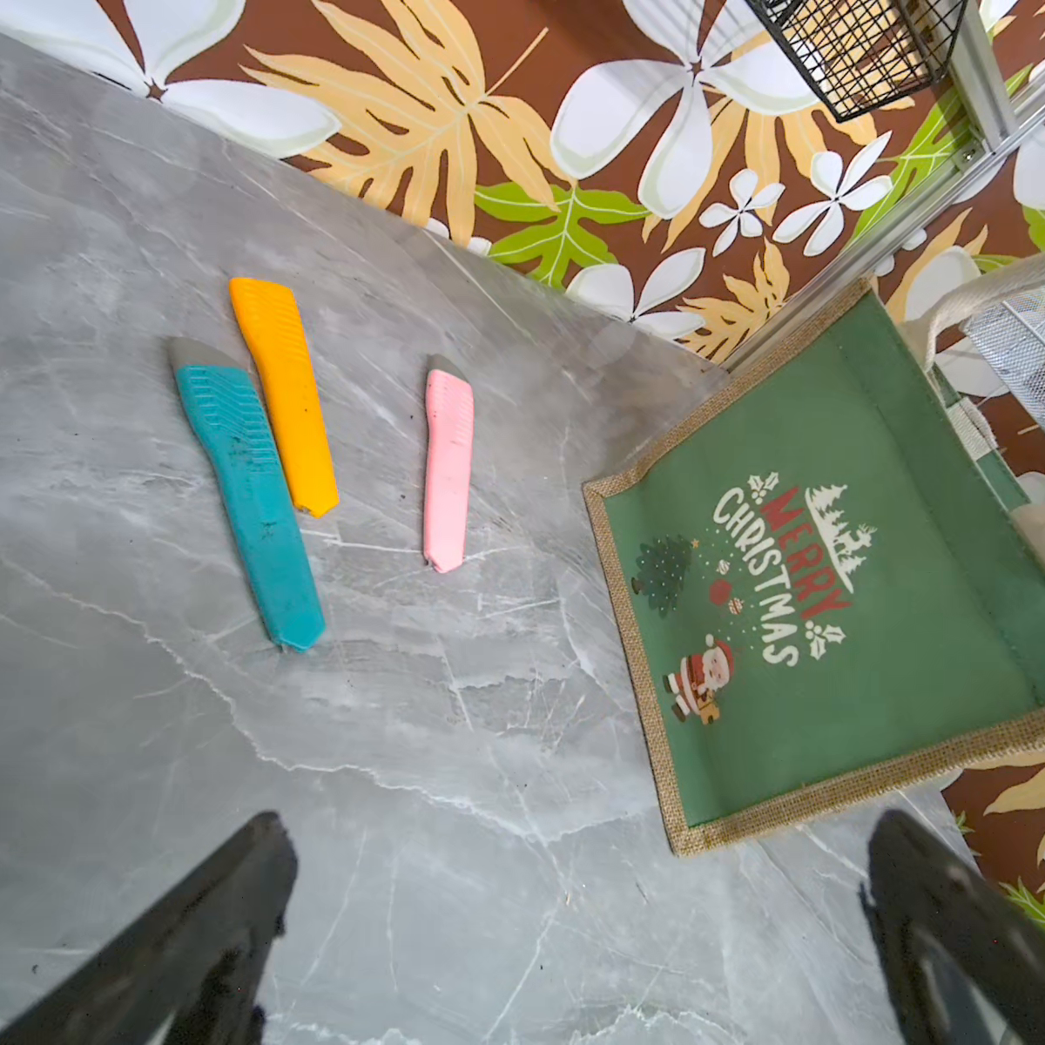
Which way does the pink plastic art knife at pixel (450, 404) slide in the picture if it's pulled away from the teal knife at pixel (218, 389), right or left? right
If the camera swivels sideways, in which direction, left or right, does the teal knife at pixel (218, 389) get centred before it is lost? left
